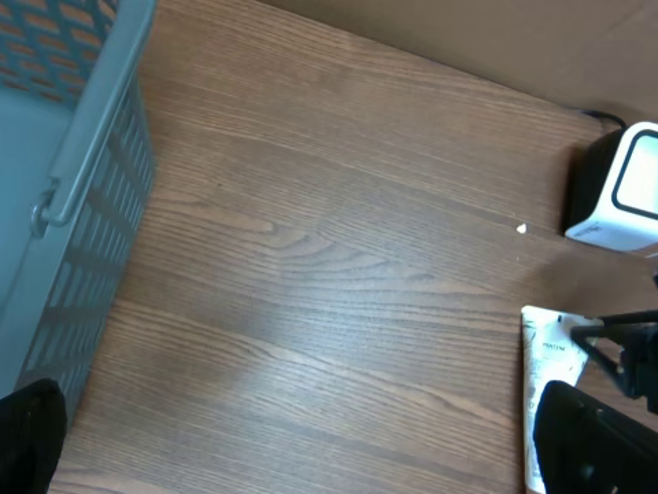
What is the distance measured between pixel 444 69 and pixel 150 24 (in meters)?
0.430

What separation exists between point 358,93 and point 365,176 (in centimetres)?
10.2

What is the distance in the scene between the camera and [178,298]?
45.3 centimetres

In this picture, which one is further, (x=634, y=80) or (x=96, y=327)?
(x=634, y=80)

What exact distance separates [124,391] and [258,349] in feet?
0.459

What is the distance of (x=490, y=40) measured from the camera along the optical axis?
0.509 metres

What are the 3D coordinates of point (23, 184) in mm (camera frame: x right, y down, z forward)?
(-318, -65, 438)

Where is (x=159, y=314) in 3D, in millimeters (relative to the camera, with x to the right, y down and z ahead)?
(-175, 70, 447)

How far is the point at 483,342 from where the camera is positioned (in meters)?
0.515

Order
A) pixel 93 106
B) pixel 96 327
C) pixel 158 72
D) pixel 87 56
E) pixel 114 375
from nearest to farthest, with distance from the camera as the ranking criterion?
pixel 93 106
pixel 87 56
pixel 96 327
pixel 114 375
pixel 158 72

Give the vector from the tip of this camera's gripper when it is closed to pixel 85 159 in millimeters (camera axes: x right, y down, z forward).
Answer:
(-101, -73, 96)

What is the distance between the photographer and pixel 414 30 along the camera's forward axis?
0.523 m

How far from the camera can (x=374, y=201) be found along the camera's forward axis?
515mm

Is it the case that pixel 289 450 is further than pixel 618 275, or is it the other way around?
pixel 618 275

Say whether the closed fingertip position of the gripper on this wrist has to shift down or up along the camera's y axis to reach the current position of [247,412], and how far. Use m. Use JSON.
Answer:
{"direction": "down", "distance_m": 0.135}

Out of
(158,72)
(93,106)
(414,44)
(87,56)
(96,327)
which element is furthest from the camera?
(414,44)

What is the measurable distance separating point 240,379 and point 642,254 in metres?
0.509

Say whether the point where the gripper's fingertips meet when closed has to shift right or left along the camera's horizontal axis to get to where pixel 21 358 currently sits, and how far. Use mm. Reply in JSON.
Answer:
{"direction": "left", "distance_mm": 125}

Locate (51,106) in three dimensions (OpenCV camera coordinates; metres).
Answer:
(-0.297, -0.151, 0.451)

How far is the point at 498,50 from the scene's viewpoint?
1.705 feet

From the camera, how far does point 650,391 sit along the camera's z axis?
39.5cm

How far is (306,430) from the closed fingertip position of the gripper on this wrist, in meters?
0.397

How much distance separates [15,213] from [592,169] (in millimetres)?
634

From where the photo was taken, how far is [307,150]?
0.508 m

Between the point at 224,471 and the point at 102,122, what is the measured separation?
0.371m

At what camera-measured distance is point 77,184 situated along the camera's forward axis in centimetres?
18.9

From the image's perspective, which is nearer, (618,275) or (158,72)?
(158,72)
